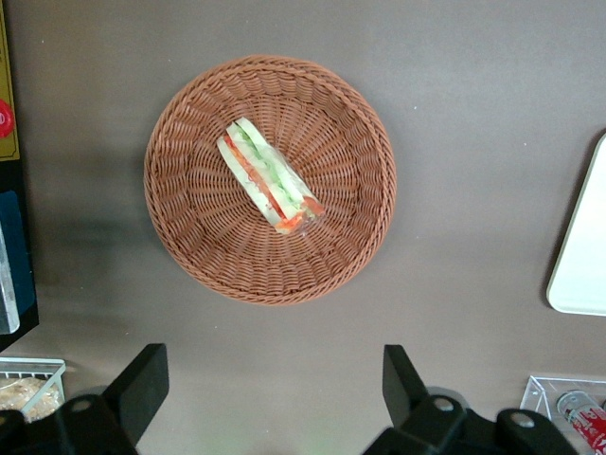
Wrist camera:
### From where this photo was taken, how far away is the surface at (575, 316)?
546 mm

### Are the camera and the surface at (98, 380) separated by more than 1000 mm?
no

### How far is the surface at (25, 409) from me, looking through this camera?
513 mm

### I want to know how far the surface at (345, 224) is from the camera.
483 mm

### For this image, determine the depth of the surface at (423, 263).
517 mm

### In this picture, how far from the camera is the surface at (199, 194)?
472 mm

### Guess how far the surface at (409, 267) is from the lens.
519 mm

